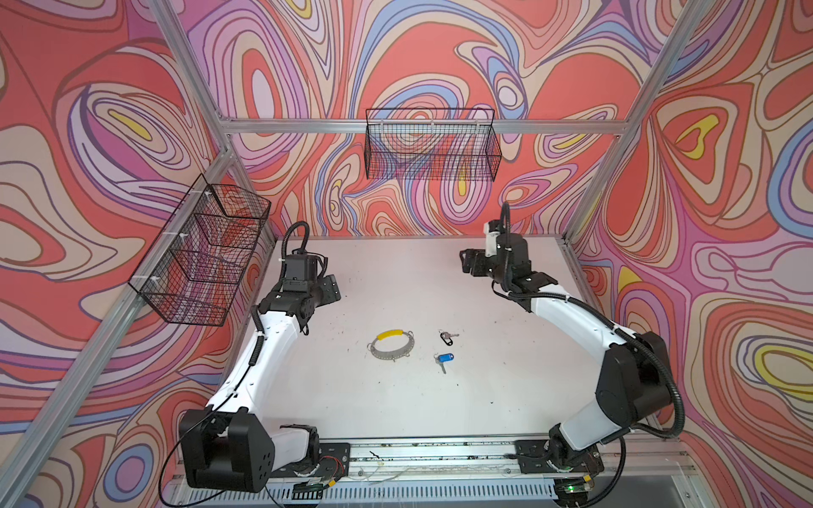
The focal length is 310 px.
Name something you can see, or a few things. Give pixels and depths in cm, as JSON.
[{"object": "key with blue tag", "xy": [448, 357], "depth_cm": 91.7}, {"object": "large keyring with yellow sleeve", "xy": [394, 355], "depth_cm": 91.7}, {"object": "key with black tag", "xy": [446, 335], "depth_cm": 96.2}]
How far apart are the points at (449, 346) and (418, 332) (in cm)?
10.1
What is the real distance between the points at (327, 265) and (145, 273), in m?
0.364
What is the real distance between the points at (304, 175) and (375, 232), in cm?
34.6
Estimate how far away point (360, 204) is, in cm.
116.8
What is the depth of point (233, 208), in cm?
100.2
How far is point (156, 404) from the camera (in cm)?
68.7
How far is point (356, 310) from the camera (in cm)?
138.1
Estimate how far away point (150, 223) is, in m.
0.683
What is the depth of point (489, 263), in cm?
77.3
